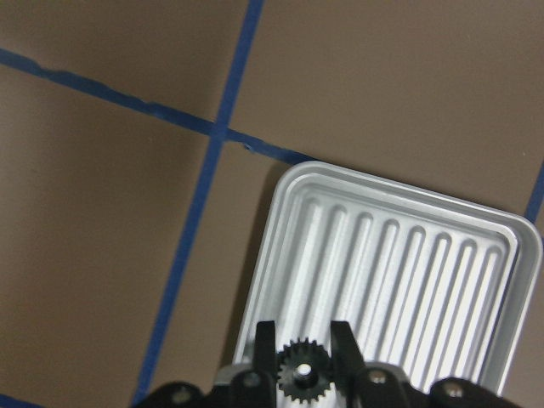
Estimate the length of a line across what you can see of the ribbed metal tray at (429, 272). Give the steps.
Physical size ≈ 20.0 cm
Edges: (259, 257), (521, 322)
Size in the image = √((521 − 259)² + (322 − 257)²) = 270 px
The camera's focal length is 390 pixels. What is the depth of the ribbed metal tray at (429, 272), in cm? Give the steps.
Distance = focal length × physical size ÷ size in the image = 390 × 20.0 ÷ 270 = 28.9 cm
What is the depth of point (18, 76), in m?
0.273
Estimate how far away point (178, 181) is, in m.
0.282
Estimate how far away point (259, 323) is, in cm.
15.6
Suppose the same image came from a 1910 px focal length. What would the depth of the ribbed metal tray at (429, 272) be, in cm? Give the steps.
Distance = focal length × physical size ÷ size in the image = 1910 × 20.0 ÷ 270 = 141.5 cm
